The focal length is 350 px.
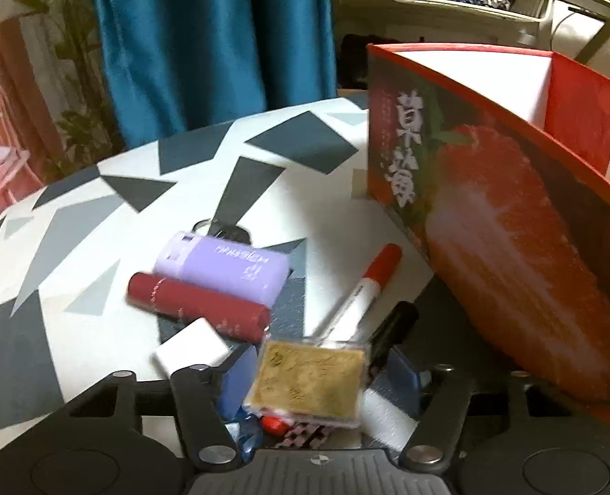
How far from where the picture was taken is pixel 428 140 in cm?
18.9

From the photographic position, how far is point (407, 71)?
7.32 inches

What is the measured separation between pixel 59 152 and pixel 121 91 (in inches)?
24.11

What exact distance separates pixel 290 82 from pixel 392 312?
0.426 metres

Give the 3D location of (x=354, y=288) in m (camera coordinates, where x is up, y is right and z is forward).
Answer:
(-0.027, 0.032, 0.229)

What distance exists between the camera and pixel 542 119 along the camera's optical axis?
0.296m

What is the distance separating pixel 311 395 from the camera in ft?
0.452

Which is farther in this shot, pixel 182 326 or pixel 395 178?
pixel 395 178

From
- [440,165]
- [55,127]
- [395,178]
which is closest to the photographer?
[440,165]

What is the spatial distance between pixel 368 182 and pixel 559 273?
7.82 inches

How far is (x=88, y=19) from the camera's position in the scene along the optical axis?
74.6 cm

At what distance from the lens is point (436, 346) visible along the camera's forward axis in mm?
191

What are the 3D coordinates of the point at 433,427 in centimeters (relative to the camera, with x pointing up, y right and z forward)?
(-3.8, 2.7, 6.4)

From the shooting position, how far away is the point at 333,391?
0.453 ft

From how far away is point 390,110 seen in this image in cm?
22.1

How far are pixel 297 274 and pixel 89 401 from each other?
0.178m

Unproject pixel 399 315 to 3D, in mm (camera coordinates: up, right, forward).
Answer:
(-39, 55, 197)

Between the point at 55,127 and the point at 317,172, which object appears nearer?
the point at 317,172

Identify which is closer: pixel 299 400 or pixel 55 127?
pixel 299 400

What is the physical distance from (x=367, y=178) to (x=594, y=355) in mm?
232

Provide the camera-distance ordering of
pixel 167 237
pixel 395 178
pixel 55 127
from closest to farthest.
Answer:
pixel 395 178 → pixel 167 237 → pixel 55 127

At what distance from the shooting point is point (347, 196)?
301 mm

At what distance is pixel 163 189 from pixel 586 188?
0.353m
